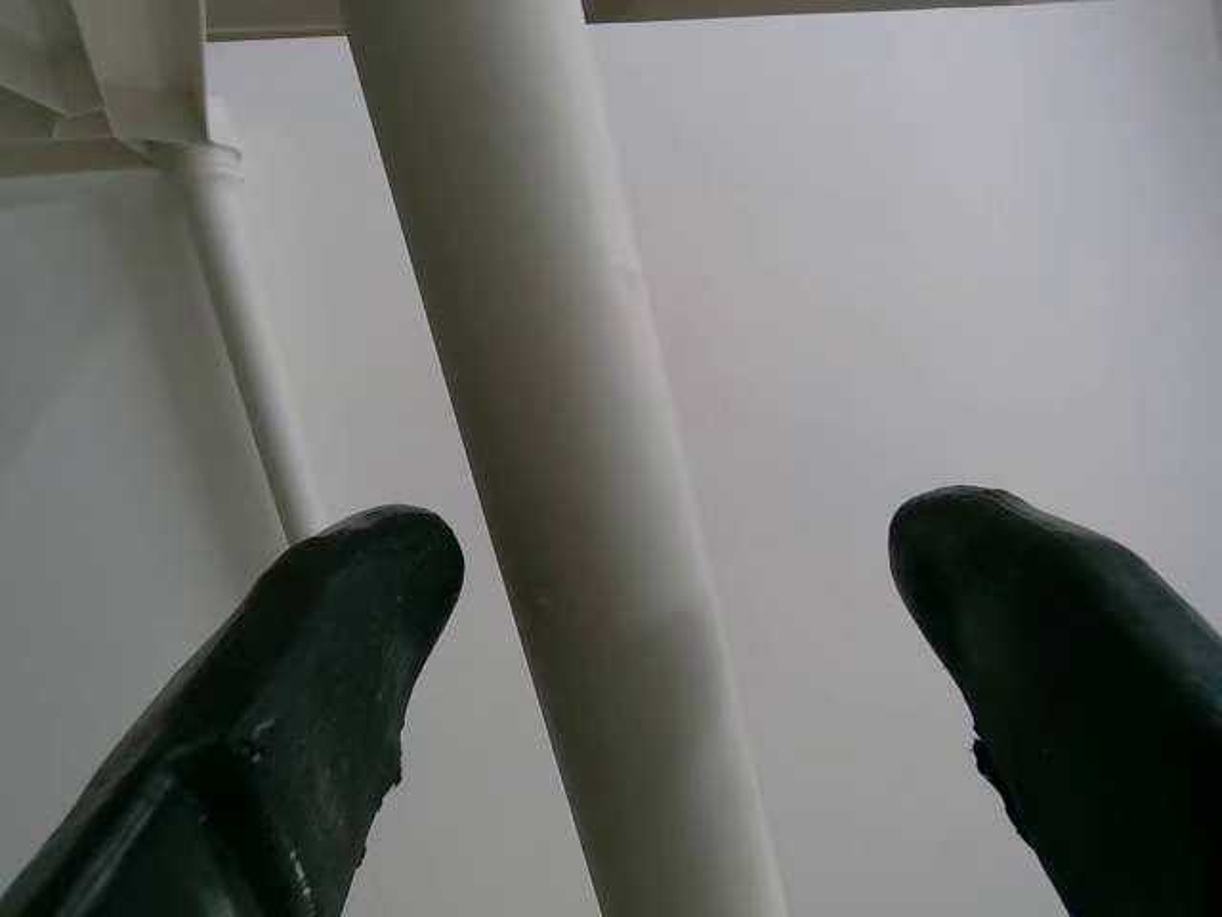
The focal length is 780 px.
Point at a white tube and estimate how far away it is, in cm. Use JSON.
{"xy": [482, 86], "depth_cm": 7.7}
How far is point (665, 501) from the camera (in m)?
0.091
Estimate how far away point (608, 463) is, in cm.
8.6
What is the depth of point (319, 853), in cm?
6.4
